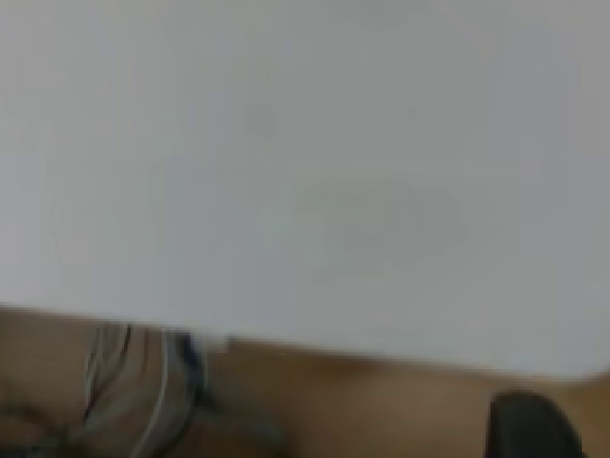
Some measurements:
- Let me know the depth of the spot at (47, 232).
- The depth of the spot at (47, 232) is 0.459 m.
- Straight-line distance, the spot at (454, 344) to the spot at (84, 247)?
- The estimated distance from the spot at (84, 247) to the spot at (454, 344) is 0.183 m.
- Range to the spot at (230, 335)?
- From where the picture was taken, the spot at (230, 335) is about 0.448 m away.
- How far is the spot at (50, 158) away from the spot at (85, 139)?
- The spot at (85, 139) lies at a distance from the spot at (50, 158) of about 0.020 m.
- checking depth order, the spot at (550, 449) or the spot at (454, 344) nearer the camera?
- Of the spot at (550, 449) and the spot at (454, 344), the shallower in depth is the spot at (550, 449).
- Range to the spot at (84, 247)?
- The spot at (84, 247) is at a depth of 0.457 m.
